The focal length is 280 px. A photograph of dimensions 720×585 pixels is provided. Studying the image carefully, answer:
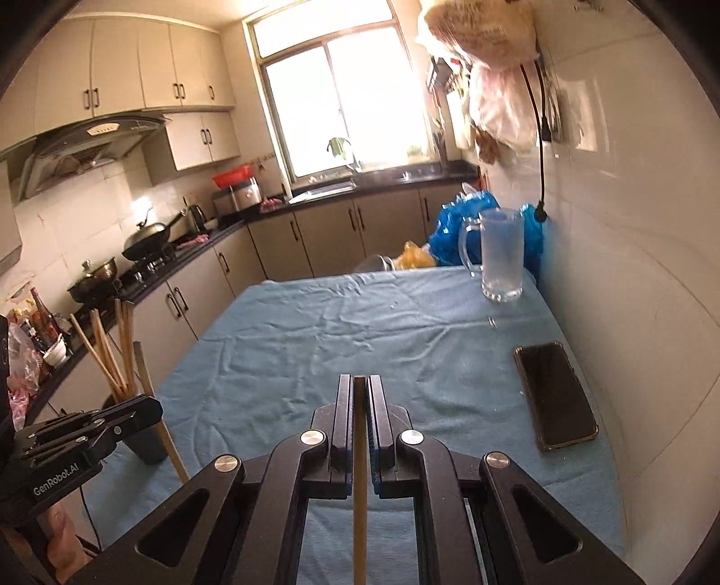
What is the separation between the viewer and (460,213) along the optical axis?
29.40 inches

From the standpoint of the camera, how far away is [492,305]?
44.5 cm

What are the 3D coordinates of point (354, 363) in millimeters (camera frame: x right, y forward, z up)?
(-1, 405, -78)

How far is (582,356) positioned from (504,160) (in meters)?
0.72

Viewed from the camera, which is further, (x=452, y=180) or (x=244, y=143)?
(x=244, y=143)

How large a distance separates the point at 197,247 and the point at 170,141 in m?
0.80

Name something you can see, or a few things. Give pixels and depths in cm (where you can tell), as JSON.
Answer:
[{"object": "glass mug", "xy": [500, 257]}, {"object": "cup", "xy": [146, 443], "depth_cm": 27.2}, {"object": "black phone", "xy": [556, 394], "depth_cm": 25.8}]

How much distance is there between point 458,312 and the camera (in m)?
0.46

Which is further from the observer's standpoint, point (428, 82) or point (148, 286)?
point (428, 82)

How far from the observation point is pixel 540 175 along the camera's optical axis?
0.49m

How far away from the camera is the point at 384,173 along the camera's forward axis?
1461 mm

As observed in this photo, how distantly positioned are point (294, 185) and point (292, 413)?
2.10m

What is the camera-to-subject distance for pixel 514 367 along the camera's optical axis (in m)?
0.32

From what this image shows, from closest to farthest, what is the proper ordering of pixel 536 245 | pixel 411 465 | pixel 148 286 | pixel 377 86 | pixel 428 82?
pixel 411 465, pixel 536 245, pixel 148 286, pixel 428 82, pixel 377 86

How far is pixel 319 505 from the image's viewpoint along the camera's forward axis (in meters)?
0.23

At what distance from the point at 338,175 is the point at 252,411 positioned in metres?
1.97

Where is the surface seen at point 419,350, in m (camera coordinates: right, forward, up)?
(0.095, 0.398, -0.058)

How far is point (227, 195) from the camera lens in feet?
5.01
